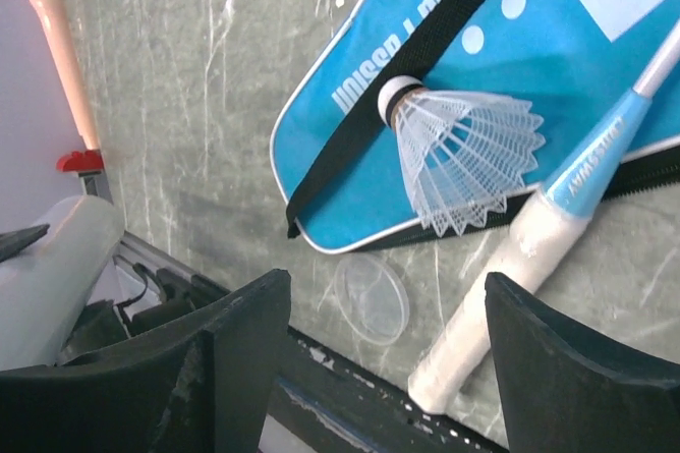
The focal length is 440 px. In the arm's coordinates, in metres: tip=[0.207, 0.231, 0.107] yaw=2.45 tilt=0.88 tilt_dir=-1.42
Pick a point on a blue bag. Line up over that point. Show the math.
Blue bag: at (552, 47)
Where the gripper would land: (515, 217)
Gap right in the image ≈ 0.012 m
Gap up in the image ≈ 0.076 m
Image right, in the arm's axes = (cos(yaw), sin(yaw)) = (cos(2.45), sin(2.45)) = (-0.770, 0.638)
Image up, in the arm's axes = (-sin(yaw), cos(yaw)) = (-0.638, -0.770)
Move = gap right × image right + gap up × image up = 0.012 × (-0.770, 0.638) + 0.076 × (-0.638, -0.770) = (-0.058, -0.051) m
New position = tip + move = (0.207, 0.231) + (-0.058, -0.051) = (0.149, 0.180) m
Distance to move = √((-0.058)² + (-0.051)²) = 0.077 m
Lined up to begin with (within 0.02 m)? 0.077 ≥ 0.02, so no
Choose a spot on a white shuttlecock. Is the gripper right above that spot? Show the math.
White shuttlecock: at (468, 136)
Where the gripper would land: (515, 217)
Gap right in the image ≈ -0.002 m
Gap up in the image ≈ 0.042 m
Image right, in the arm's axes = (cos(yaw), sin(yaw)) = (cos(2.45), sin(2.45)) = (-0.770, 0.638)
Image up, in the arm's axes = (-sin(yaw), cos(yaw)) = (-0.638, -0.770)
Move = gap right × image right + gap up × image up = -0.002 × (-0.770, 0.638) + 0.042 × (-0.638, -0.770) = (-0.025, -0.034) m
New position = tip + move = (0.207, 0.231) + (-0.025, -0.034) = (0.182, 0.197) m
Distance to move = √((-0.025)² + (-0.034)²) = 0.042 m
Lined up (within 0.02 m)? 0.042 ≥ 0.02, so no
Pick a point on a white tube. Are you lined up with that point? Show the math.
White tube: at (27, 296)
Where the gripper would land: (515, 217)
Gap right in the image ≈ -0.240 m
Gap up in the image ≈ -0.064 m
Image right, in the arm's axes = (cos(yaw), sin(yaw)) = (cos(2.45), sin(2.45)) = (-0.770, 0.638)
Image up, in the arm's axes = (-sin(yaw), cos(yaw)) = (-0.638, -0.770)
Move = gap right × image right + gap up × image up = -0.240 × (-0.770, 0.638) + (-0.064) × (-0.638, -0.770) = (0.226, -0.104) m
New position = tip + move = (0.207, 0.231) + (0.226, -0.104) = (0.433, 0.127) m
Distance to move = √(0.226² + (-0.104)²) = 0.249 m
Lined up (within 0.02 m)? 0.249 ≥ 0.02, so no
